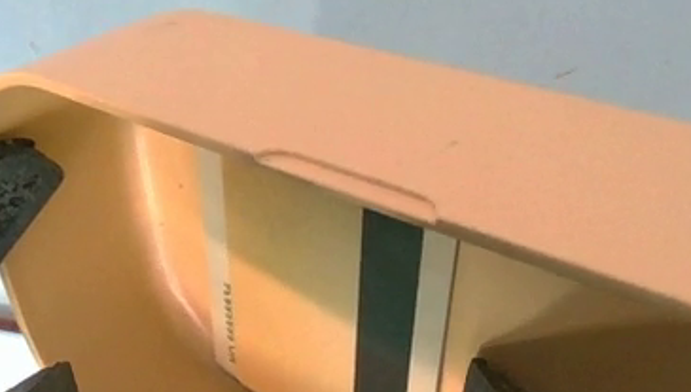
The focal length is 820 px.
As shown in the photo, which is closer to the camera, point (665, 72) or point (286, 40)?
point (286, 40)

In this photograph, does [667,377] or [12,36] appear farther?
[12,36]

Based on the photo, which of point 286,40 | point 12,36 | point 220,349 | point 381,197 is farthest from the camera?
point 12,36

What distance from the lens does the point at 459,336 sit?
144 mm

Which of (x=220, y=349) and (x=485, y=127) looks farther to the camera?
(x=220, y=349)

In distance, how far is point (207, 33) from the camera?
0.483 feet

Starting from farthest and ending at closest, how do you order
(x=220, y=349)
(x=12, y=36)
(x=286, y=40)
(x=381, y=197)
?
(x=12, y=36) → (x=220, y=349) → (x=286, y=40) → (x=381, y=197)

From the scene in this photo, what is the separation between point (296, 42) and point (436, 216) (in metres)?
0.054

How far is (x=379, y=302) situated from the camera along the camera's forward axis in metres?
0.151

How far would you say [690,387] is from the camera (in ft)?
0.396

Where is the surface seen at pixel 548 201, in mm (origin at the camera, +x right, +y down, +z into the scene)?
(24, 1, 103)

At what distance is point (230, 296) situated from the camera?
176mm

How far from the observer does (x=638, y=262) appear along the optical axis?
0.306 ft

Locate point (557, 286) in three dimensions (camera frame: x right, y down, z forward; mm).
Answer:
(32, 14, 128)

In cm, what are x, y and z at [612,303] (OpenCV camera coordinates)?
(3.9, 1.6, 12.4)

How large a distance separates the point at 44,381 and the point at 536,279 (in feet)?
0.262

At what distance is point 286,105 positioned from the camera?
12.4cm

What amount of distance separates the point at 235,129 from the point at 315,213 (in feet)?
0.120

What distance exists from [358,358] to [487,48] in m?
0.096

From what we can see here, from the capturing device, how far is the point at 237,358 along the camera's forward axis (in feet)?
0.604

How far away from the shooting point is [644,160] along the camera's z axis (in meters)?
0.111
